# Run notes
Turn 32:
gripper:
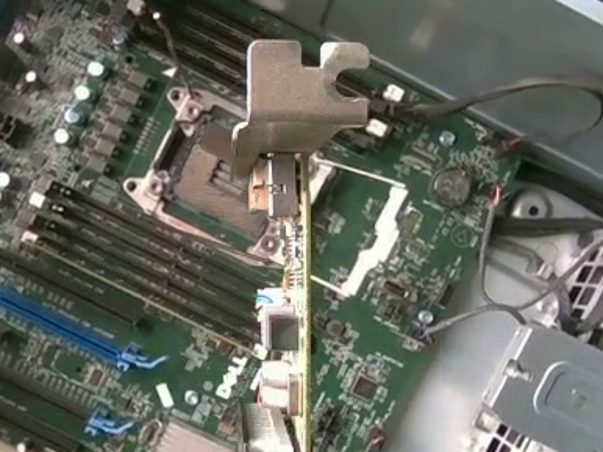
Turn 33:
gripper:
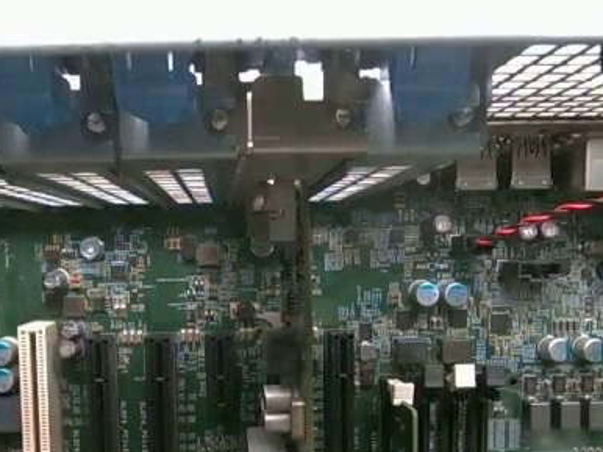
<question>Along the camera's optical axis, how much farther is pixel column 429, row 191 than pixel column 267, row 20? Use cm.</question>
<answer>My estimate is 15.5 cm.</answer>
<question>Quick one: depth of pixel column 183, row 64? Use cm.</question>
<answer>Pixel column 183, row 64 sits about 9.3 cm away.</answer>
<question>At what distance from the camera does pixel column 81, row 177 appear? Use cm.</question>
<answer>That's 12.3 cm.</answer>
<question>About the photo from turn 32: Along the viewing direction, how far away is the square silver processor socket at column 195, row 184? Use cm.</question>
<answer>34.4 cm or so.</answer>
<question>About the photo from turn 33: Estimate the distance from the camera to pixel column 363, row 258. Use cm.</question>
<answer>I'd estimate 21.7 cm.</answer>
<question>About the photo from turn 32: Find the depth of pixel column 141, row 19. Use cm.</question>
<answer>33.9 cm, roughly.</answer>
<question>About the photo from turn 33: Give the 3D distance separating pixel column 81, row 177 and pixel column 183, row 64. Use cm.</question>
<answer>About 4.3 cm apart.</answer>
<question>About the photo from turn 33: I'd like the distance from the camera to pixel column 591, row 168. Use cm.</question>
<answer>Somewhere near 19.8 cm.</answer>
